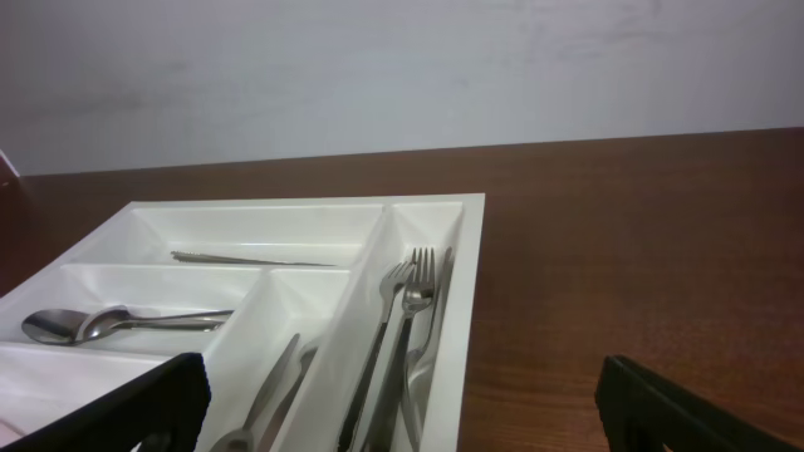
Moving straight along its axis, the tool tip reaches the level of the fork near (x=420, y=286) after 227 mm.
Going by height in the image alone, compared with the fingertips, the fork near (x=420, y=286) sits higher.
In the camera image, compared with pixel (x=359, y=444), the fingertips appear higher.
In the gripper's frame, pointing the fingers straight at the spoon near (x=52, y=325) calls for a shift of 327 mm left and 173 mm down.
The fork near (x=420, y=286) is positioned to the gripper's right.
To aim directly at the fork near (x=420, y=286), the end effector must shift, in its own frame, down.
